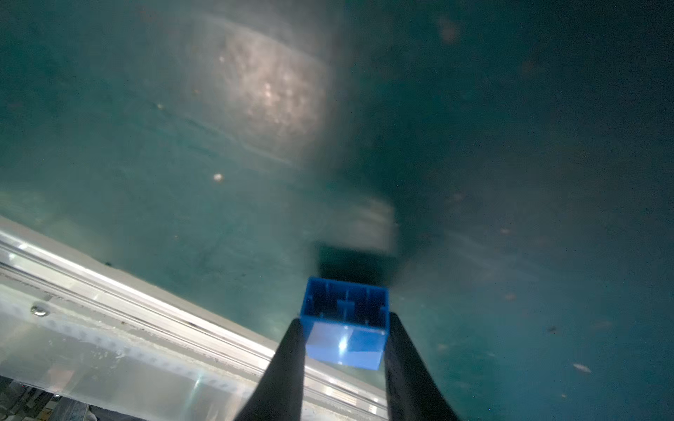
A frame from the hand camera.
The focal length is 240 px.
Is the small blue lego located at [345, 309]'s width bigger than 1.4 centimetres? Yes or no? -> Yes.
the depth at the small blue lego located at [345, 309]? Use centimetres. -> 8.4
